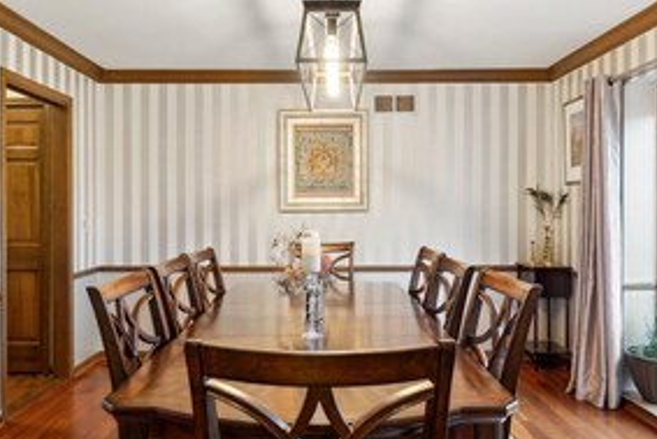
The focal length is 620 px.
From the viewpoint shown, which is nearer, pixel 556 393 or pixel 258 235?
pixel 556 393

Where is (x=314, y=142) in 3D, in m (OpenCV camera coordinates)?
(-0.12, -0.65, 5.25)

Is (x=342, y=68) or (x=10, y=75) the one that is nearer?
(x=342, y=68)

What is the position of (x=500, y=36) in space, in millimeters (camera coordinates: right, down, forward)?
(1159, -1242, 4209)

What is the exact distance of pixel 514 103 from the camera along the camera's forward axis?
5236mm

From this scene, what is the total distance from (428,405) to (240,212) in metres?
4.15

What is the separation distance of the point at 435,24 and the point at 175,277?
2360 mm

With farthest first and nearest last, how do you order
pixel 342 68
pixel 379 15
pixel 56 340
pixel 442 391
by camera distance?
1. pixel 56 340
2. pixel 379 15
3. pixel 342 68
4. pixel 442 391

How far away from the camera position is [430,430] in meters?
1.24

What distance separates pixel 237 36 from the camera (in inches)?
163

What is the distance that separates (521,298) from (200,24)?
2814 millimetres

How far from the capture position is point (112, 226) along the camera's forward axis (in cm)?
525

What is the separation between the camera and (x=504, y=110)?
5.24 metres

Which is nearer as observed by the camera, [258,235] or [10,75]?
[10,75]

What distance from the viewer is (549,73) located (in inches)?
203

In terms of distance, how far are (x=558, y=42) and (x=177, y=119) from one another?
304 cm

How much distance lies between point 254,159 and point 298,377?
4.19 meters

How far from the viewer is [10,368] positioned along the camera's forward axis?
4.70m

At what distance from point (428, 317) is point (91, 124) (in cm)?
350

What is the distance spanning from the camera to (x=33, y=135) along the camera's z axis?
4679 millimetres

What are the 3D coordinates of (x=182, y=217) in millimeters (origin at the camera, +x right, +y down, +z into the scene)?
(-1239, -23, 5254)

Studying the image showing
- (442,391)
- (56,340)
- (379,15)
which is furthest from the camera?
(56,340)

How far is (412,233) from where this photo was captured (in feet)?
17.3
